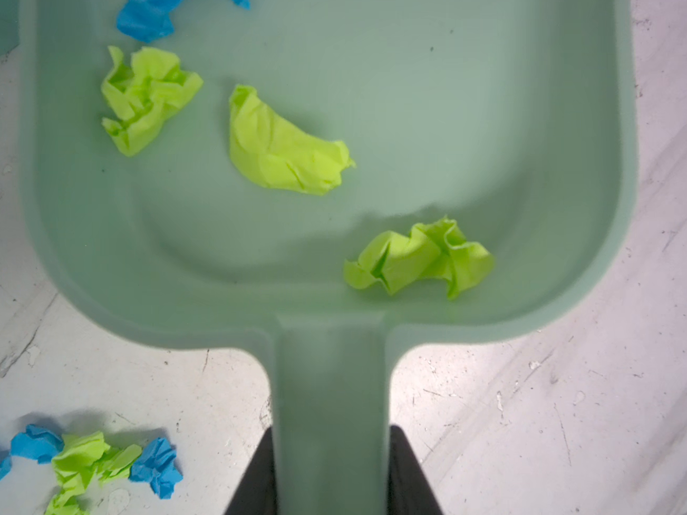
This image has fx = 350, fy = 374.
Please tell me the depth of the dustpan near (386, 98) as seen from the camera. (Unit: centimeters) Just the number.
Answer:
10.1
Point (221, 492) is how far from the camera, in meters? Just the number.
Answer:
0.219
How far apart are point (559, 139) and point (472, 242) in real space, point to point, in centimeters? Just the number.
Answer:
3.4
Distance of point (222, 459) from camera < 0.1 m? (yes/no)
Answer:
no
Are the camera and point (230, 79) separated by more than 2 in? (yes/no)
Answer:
yes
